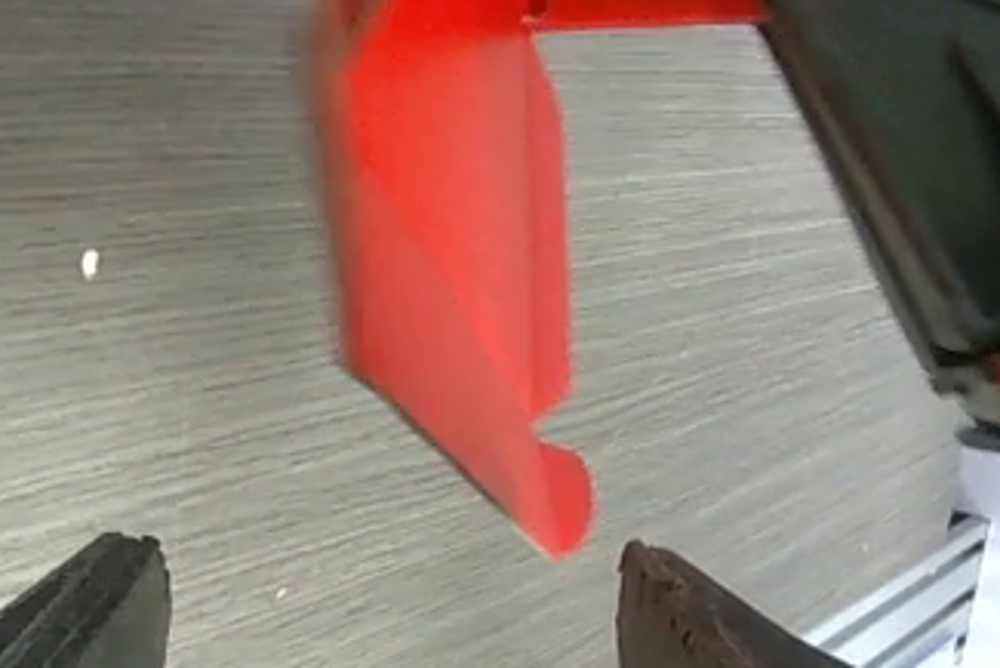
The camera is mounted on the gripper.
my fingertips and the paper box near x=460, y=232, less than 2 cm apart? No.
